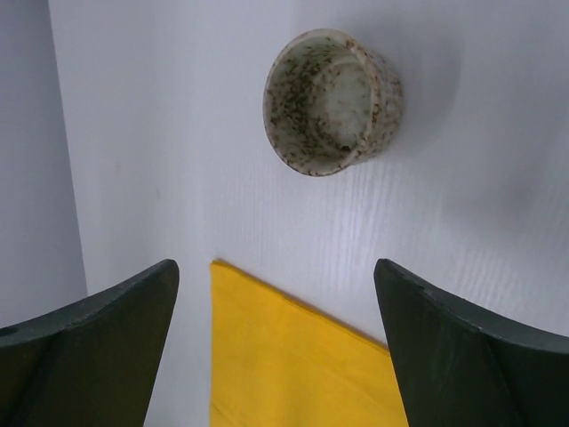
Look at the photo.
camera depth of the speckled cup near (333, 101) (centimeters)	20.4
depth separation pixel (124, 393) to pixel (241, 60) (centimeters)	15.7
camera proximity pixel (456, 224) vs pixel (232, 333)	pixel (456, 224)
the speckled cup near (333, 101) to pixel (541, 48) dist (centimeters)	9.9
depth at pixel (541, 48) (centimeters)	14.2
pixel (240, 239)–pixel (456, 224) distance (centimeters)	17.3
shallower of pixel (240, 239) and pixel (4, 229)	pixel (240, 239)
